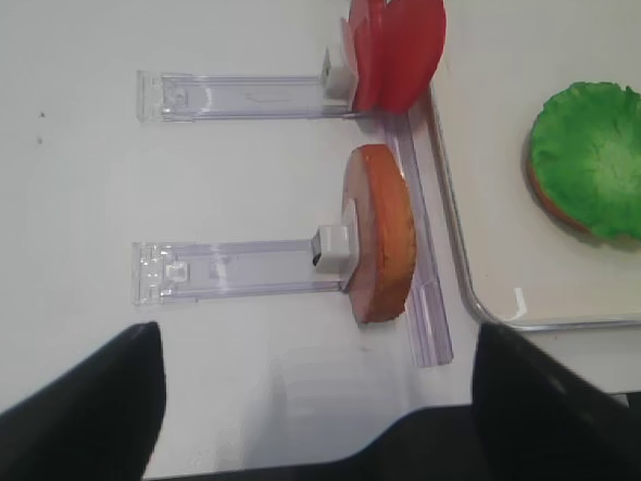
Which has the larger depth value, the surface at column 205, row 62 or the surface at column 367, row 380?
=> the surface at column 205, row 62
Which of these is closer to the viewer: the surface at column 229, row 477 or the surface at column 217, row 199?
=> the surface at column 229, row 477
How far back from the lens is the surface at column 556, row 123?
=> ~36.8 centimeters
